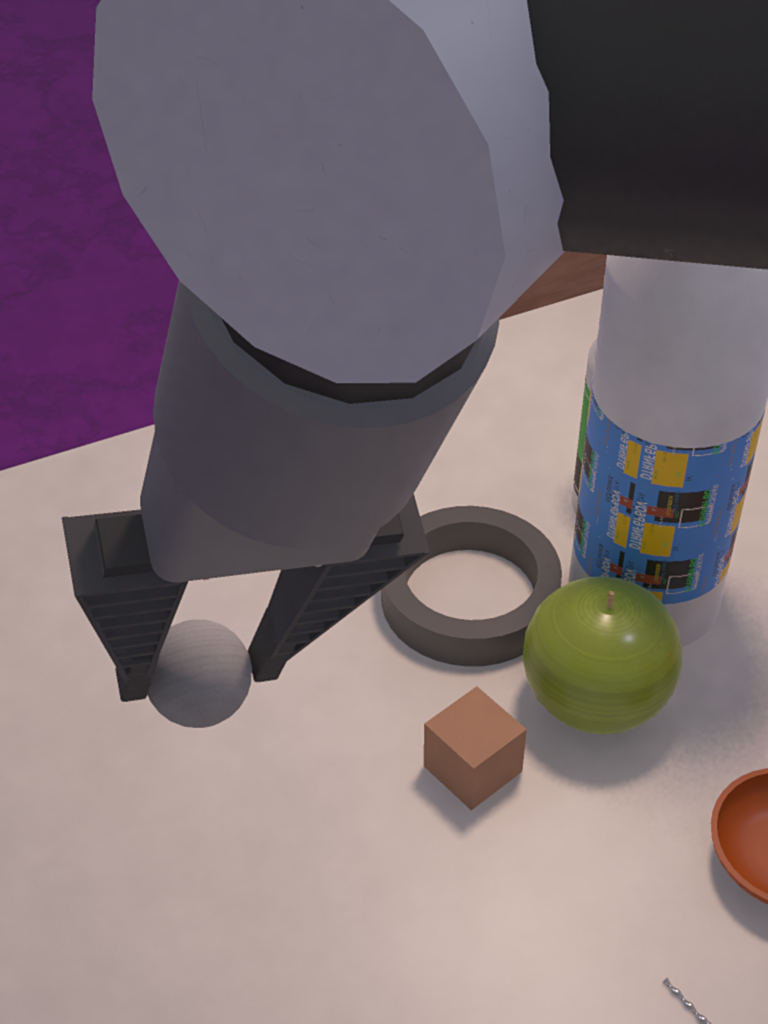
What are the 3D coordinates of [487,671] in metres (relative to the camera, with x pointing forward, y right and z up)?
(0.834, 0.057, -0.089)

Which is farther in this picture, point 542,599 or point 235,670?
point 542,599

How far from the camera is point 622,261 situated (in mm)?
698

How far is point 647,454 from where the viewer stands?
74.3 cm

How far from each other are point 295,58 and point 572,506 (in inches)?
27.91

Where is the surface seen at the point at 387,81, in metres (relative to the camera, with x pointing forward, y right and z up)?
(0.224, 0.001, 0.064)

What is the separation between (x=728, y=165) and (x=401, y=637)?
0.640 m

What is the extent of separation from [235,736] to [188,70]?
1.940ft

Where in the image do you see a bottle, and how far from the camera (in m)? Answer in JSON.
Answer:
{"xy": [672, 430], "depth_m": 0.727}

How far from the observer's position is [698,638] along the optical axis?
0.849 metres

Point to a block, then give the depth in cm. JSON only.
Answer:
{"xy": [474, 747], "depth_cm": 75.3}

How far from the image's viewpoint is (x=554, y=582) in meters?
0.848

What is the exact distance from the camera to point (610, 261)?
708mm

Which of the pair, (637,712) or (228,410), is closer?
(228,410)

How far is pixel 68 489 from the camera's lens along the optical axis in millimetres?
939

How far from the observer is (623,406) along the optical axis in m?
0.735

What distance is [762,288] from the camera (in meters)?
0.681

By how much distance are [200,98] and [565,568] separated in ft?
2.173

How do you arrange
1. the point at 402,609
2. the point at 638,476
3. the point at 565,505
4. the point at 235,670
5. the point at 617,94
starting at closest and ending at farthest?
the point at 617,94 < the point at 235,670 < the point at 638,476 < the point at 402,609 < the point at 565,505
